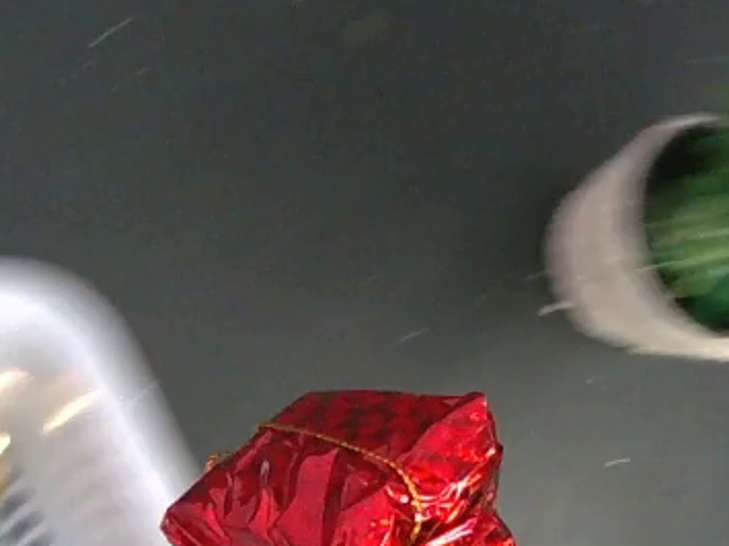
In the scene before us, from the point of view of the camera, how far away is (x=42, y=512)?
0.303 meters

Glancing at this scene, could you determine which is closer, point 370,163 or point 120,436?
point 120,436

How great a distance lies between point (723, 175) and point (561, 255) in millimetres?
168

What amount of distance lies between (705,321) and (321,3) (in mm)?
228

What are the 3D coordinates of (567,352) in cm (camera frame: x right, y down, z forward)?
(10.1, 3.9, 39.9)

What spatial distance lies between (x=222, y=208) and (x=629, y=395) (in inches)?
8.73

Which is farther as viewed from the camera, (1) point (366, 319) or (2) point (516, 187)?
(2) point (516, 187)

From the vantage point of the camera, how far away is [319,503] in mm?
90

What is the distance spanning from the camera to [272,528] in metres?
0.090

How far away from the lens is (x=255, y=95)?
0.372 meters

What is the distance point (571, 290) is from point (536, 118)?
9.3cm

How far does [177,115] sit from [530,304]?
0.188 m

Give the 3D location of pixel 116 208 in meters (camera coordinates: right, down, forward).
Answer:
(-0.105, -0.027, 0.342)

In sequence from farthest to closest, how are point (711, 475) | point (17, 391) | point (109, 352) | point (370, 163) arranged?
point (711, 475) > point (370, 163) > point (109, 352) > point (17, 391)

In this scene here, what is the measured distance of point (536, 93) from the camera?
0.424 m

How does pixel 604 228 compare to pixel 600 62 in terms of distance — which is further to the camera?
pixel 600 62

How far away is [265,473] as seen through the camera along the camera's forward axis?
9.7 cm

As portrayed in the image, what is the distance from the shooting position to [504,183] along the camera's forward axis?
16.00 inches

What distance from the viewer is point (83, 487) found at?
10.21 inches

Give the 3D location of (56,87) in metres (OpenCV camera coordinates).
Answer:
(-0.129, -0.078, 0.343)

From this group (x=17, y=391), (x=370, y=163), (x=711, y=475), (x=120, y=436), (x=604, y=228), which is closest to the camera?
(x=120, y=436)

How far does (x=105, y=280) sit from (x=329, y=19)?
0.163m

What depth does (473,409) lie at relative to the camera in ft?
0.351
